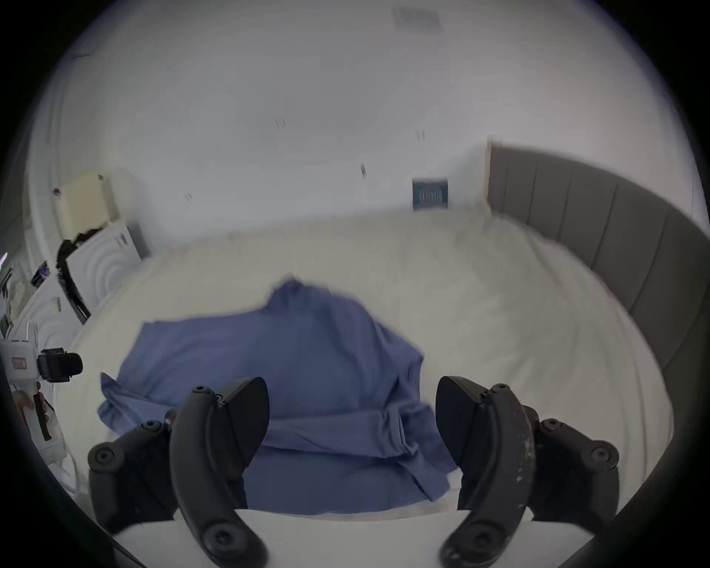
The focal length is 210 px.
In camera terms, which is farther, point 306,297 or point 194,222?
point 194,222

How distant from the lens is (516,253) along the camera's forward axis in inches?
17.08

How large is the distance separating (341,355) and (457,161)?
0.981 meters

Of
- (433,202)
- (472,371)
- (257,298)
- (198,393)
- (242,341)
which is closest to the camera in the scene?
(198,393)

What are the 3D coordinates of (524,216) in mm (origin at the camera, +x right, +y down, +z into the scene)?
(588, -235, 547)

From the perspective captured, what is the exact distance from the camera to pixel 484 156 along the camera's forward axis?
0.763 metres

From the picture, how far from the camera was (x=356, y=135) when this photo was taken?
75.9 cm

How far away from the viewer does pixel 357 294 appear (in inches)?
15.81

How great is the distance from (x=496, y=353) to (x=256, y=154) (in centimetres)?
111.3

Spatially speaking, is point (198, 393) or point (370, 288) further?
point (370, 288)

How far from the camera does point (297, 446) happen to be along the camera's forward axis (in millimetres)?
183

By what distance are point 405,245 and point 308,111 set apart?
738 mm

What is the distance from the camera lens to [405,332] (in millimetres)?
311

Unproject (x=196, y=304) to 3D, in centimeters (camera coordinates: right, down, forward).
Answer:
(-40.2, 5.1, 43.3)

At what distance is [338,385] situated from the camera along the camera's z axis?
0.832 feet

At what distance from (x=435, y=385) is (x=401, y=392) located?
4.5 cm

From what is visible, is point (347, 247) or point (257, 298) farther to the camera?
point (347, 247)

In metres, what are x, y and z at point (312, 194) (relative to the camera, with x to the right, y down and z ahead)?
(-0.199, -0.423, 0.913)

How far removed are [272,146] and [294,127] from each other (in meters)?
0.134

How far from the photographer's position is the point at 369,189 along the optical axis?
2.949 ft

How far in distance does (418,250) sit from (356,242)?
183 mm

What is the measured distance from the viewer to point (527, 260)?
0.405m

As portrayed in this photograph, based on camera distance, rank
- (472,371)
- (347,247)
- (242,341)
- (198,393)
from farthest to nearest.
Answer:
1. (347,247)
2. (242,341)
3. (472,371)
4. (198,393)
